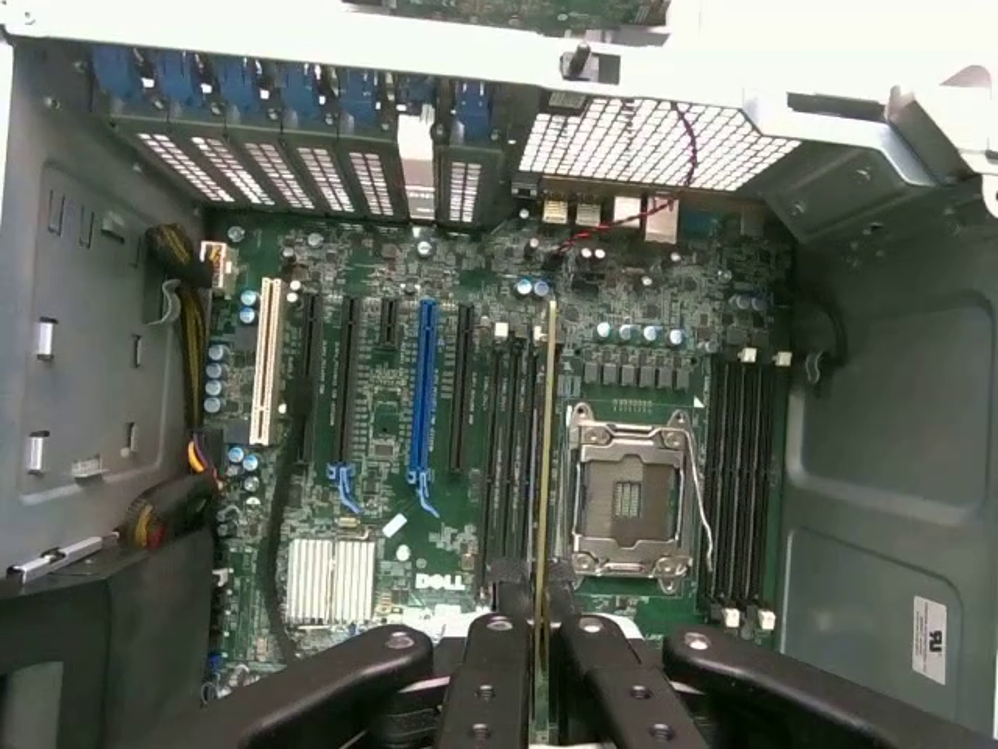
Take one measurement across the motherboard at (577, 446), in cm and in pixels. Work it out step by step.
Actual span ≈ 30.6 cm
Endpoints: (226, 452), (781, 443)
Apparent span = √((781 − 226)² + (452 − 443)²) = 555 px
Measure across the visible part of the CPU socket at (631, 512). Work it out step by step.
Actual span ≈ 8.4 cm
Endpoints: (631, 425), (631, 576)
Apparent span = 576 − 425 = 151 px
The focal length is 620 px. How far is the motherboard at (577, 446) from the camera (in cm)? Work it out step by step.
Depth = focal length × actual span ÷ apparent span = 620 × 30.6 ÷ 555 = 34.2 cm
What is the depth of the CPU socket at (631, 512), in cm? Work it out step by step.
Depth = focal length × actual span ÷ apparent span = 620 × 8.4 ÷ 151 = 34.5 cm
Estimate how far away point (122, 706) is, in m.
0.22
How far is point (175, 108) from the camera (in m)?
0.22
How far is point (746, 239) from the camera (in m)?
0.35
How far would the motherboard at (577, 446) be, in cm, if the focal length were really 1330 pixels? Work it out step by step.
Depth = focal length × actual span ÷ apparent span = 1330 × 30.6 ÷ 555 = 73.3 cm
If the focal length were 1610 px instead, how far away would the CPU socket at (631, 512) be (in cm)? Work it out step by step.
Depth = focal length × actual span ÷ apparent span = 1610 × 8.4 ÷ 151 = 89.6 cm
